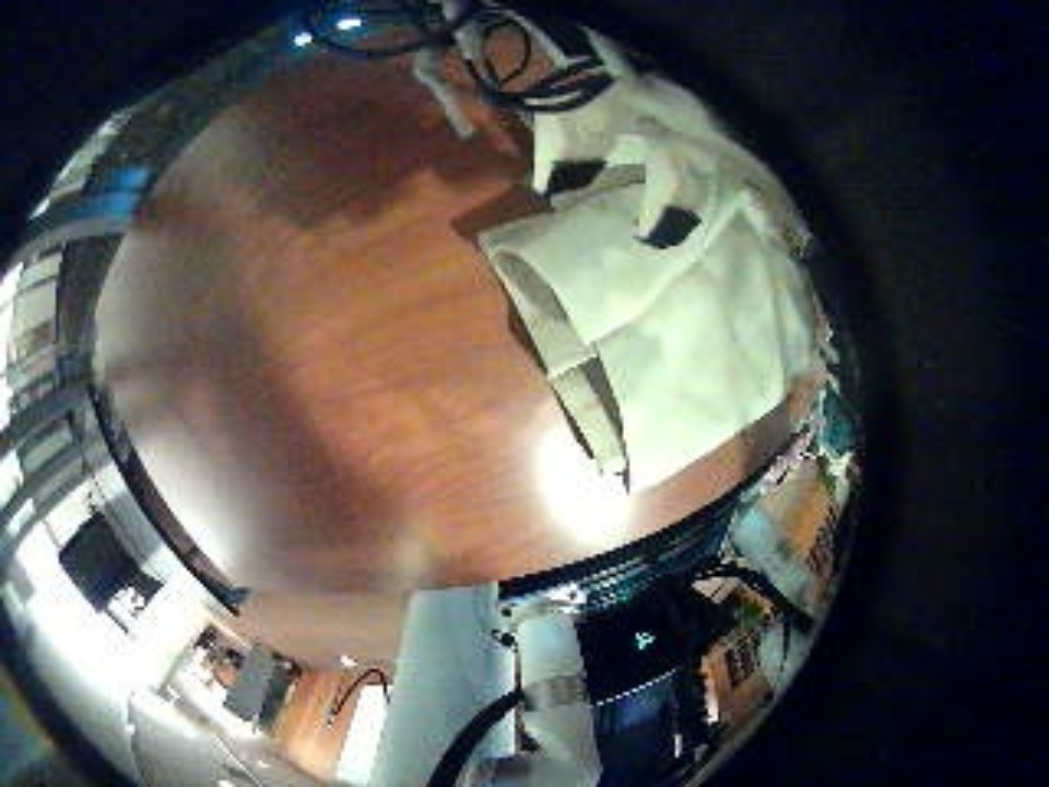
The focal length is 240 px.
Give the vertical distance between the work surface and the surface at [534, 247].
0.043 metres.
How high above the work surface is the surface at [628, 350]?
0.030 metres.
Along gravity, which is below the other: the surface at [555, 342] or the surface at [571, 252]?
The surface at [555, 342].
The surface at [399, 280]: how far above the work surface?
0.000 metres.
